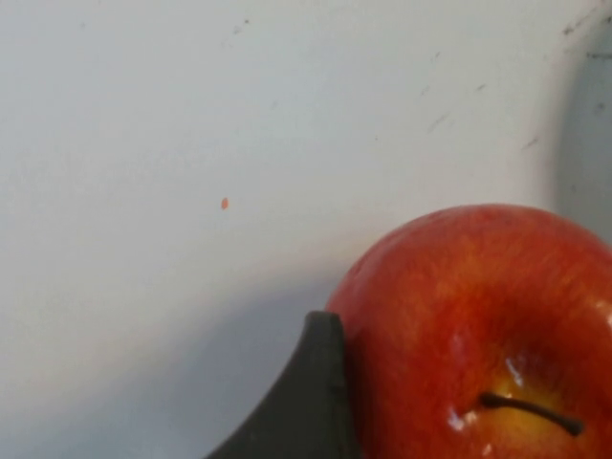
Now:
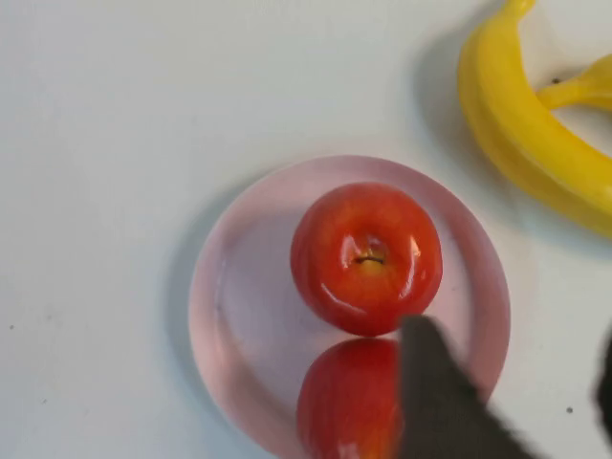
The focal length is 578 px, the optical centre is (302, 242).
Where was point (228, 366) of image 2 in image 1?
out of view
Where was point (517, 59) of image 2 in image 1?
out of view
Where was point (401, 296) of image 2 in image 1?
out of view
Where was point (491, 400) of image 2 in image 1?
out of view
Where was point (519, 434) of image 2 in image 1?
out of view
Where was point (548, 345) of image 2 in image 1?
out of view
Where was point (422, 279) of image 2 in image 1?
out of view
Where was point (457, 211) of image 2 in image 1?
out of view
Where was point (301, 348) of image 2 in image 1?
out of view
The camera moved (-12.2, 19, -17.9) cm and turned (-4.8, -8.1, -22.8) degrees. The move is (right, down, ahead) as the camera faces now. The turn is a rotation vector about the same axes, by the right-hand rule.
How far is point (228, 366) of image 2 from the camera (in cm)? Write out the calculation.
In image 1: out of view, so can't triangulate
Depth ≈ 35.2 cm
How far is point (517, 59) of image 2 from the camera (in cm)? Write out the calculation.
In image 1: out of view, so can't triangulate
Depth ≈ 31.3 cm
